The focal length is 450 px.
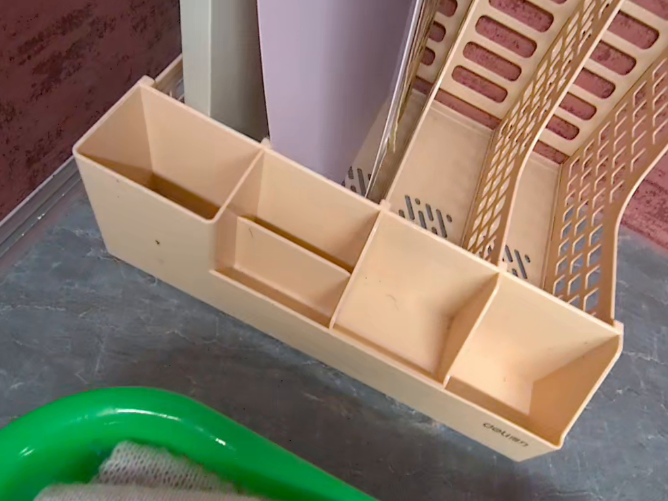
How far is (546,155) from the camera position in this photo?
49.5cm

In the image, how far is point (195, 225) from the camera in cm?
25.1

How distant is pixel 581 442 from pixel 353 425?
18.1 centimetres

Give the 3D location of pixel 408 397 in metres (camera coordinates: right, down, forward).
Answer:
(0.051, 0.095, 0.301)

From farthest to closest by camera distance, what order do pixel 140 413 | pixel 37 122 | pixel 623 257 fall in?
pixel 623 257 > pixel 37 122 > pixel 140 413

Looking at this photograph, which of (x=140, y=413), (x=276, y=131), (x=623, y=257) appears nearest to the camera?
(x=140, y=413)

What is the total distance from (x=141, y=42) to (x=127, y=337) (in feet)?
0.937

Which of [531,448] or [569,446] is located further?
[569,446]

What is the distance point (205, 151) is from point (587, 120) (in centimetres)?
36.6

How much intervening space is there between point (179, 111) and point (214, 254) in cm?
8.5

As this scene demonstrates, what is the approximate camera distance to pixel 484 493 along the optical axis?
0.294 meters

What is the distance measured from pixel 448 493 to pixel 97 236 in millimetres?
297

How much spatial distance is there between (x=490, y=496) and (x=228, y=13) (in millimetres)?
318

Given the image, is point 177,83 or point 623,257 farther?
point 623,257

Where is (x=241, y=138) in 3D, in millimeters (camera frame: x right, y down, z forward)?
(-55, -61, 282)

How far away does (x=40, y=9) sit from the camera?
33.2 cm

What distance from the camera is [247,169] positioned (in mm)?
296

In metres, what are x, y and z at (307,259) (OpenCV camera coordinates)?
(-0.017, 0.007, 0.287)

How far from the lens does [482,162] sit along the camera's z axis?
0.473m

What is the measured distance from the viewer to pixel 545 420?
0.302m

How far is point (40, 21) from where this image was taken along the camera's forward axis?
33.5cm

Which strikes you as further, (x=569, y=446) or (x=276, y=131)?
(x=569, y=446)

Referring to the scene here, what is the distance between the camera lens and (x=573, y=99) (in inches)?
17.77
